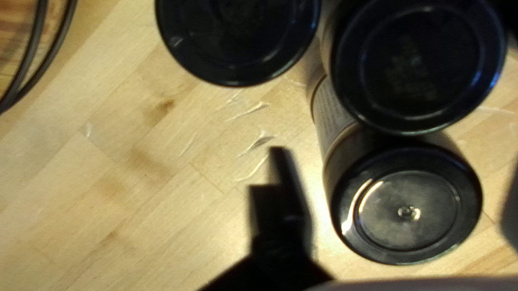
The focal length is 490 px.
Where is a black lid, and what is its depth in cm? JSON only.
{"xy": [239, 0], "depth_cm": 12.7}
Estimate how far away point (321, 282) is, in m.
0.099
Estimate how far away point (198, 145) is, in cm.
26.6
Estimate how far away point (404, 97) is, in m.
0.132
